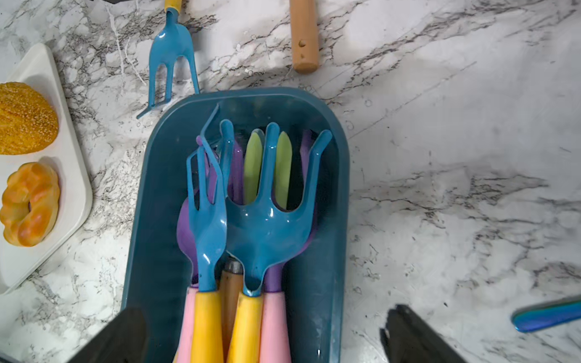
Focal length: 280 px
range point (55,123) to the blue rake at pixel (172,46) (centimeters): 23.7
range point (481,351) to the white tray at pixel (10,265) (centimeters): 55.5
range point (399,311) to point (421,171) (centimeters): 14.8
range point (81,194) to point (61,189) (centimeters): 4.4
